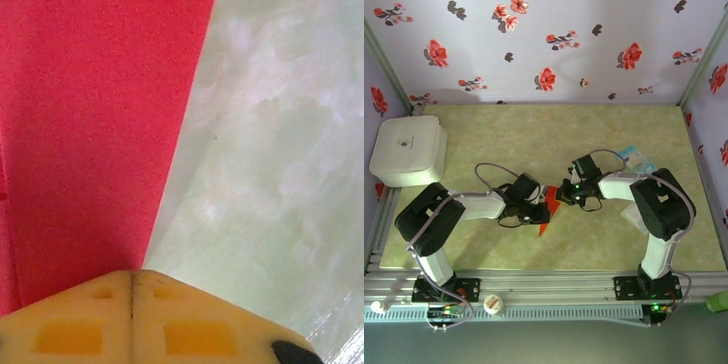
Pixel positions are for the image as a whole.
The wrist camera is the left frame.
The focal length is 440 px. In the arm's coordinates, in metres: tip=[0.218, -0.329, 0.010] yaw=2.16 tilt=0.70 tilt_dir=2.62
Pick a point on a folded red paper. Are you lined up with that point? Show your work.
Folded red paper: pixel (88, 86)
Spot straight below the gripper: (131, 266)
Offset right in the image ≈ -0.012 m
Offset up in the image ≈ 0.041 m
Image right, in the arm's axes = (cos(yaw), sin(yaw)) = (cos(2.16), sin(2.16)) = (-0.556, 0.831)
Image up, in the arm's axes = (-sin(yaw), cos(yaw)) = (-0.831, -0.556)
Move = offset right × image right + offset up × image up = -0.012 × (-0.556, 0.831) + 0.041 × (-0.831, -0.556) = (-0.027, -0.033) m
Target = tip + move = (0.218, -0.329) + (-0.027, -0.033) = (0.191, -0.362) m
Distance to move = √((-0.027)² + (-0.033)²) = 0.043 m
Lined up (within 0.02 m)? 0.043 ≥ 0.02, so no
